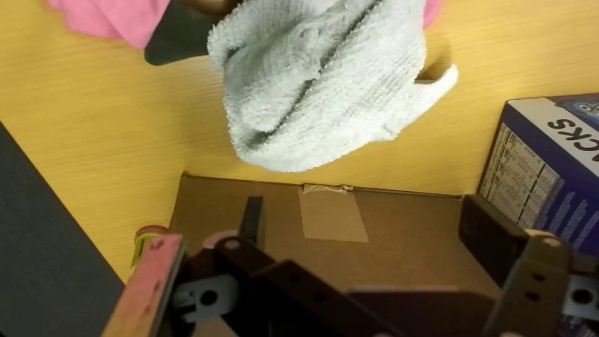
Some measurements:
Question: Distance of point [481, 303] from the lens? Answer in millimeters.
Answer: 89 millimeters

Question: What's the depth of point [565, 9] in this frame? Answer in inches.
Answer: 13.1 inches

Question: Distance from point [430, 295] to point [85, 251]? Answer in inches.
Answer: 65.4 inches

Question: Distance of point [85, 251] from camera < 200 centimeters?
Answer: Yes

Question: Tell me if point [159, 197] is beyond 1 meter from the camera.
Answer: No

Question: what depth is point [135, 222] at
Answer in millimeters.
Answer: 439 millimeters

